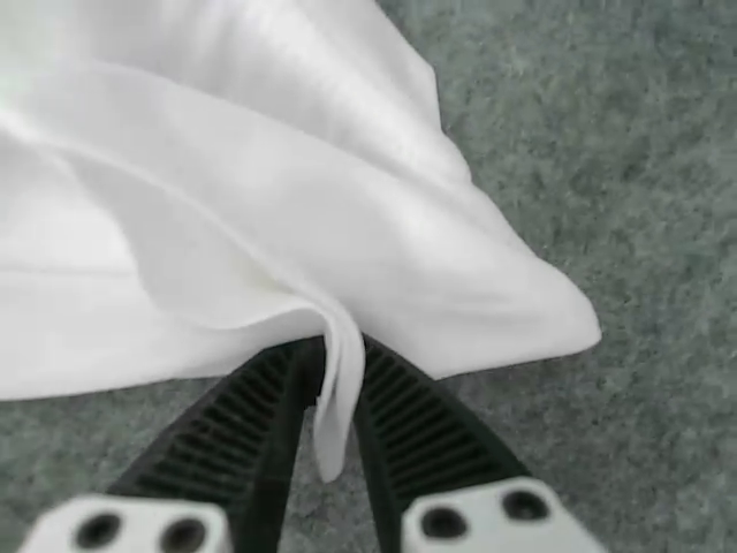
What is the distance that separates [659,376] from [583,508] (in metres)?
0.042

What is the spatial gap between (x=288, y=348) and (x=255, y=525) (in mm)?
42

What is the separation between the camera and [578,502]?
14.5 cm

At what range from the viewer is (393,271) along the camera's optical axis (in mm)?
121

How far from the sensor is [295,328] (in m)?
0.119

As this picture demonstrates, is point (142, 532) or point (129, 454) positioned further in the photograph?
point (129, 454)

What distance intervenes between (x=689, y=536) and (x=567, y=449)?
0.166ft

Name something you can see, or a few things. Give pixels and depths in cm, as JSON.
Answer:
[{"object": "white shirt", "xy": [289, 230], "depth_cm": 11.7}]

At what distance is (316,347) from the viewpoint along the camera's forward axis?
11.9 cm

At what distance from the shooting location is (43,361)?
0.114m

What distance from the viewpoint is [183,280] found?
11.3cm

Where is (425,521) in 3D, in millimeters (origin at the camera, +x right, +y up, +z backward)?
(9, -35, -74)

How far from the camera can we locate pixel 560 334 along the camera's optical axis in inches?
4.98

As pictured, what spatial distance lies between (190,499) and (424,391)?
0.046 meters

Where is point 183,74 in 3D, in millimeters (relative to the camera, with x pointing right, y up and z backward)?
(-38, 41, -111)

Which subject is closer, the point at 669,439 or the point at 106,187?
the point at 106,187

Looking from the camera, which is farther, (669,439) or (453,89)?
(669,439)

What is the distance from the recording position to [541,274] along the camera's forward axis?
0.122 m
